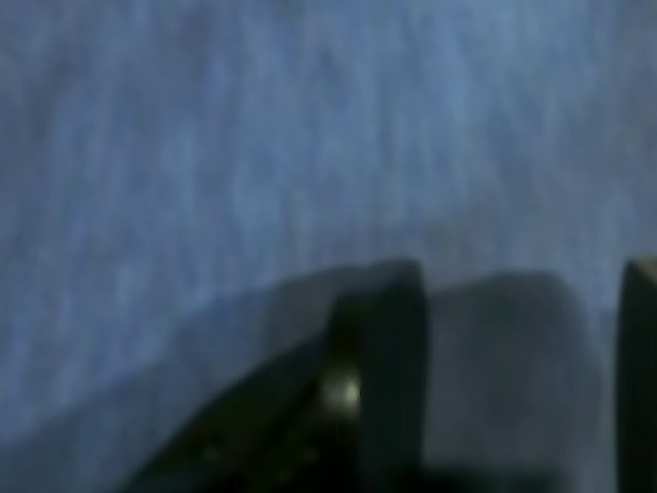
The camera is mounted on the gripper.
From where this photo was taken, how far away is pixel <496, 14> in centimeters? Answer: 16.2 cm
Range to pixel <110, 205> in centimeters? Answer: 14.9 cm
Where along the depth axis is pixel <643, 74>, counting from the camera in centimeters? Answer: 16.3 cm
How far off is pixel <643, 74> from pixel <43, 127> in centimeters? Answer: 10.5 cm
